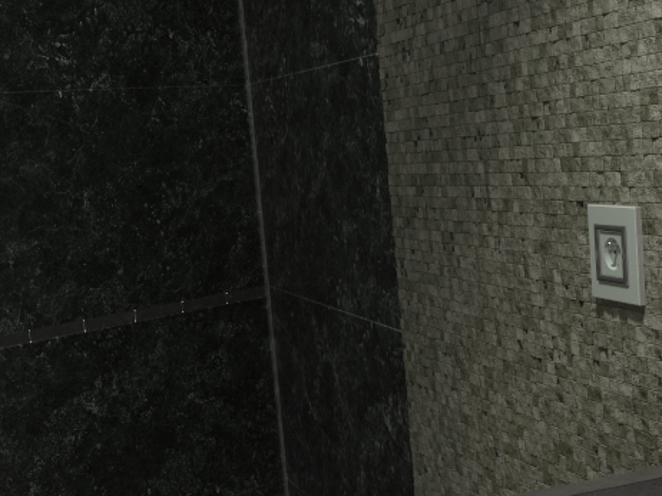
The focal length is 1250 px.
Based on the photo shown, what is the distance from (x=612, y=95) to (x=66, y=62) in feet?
5.73

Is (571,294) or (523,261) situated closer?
(571,294)

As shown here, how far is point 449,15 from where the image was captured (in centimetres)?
211

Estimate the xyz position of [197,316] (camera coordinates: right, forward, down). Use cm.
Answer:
(-35, 332, 18)

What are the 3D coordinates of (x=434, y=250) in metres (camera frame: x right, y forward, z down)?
(0.19, 2.28, 0.00)

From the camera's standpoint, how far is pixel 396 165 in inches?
95.4

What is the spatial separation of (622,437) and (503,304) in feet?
1.26

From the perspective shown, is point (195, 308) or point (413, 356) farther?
point (195, 308)

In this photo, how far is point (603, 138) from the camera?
1669 mm

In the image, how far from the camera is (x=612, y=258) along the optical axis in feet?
5.48

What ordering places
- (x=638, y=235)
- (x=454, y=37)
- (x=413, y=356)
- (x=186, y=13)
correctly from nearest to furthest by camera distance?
(x=638, y=235)
(x=454, y=37)
(x=413, y=356)
(x=186, y=13)

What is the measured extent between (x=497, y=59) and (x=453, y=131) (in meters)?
0.23

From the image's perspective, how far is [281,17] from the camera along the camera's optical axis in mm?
3072

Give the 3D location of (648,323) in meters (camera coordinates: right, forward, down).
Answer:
(0.41, 1.60, 0.10)

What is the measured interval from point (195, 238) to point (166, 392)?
41 centimetres

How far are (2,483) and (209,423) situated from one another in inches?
24.1

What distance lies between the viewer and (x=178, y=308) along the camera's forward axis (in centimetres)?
328

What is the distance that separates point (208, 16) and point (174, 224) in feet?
1.82

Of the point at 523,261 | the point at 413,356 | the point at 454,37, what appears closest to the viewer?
the point at 523,261

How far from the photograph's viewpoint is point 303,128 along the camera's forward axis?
3002mm

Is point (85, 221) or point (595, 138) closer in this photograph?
point (595, 138)

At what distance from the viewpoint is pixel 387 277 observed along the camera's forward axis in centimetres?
255

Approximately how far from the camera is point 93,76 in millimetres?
3102
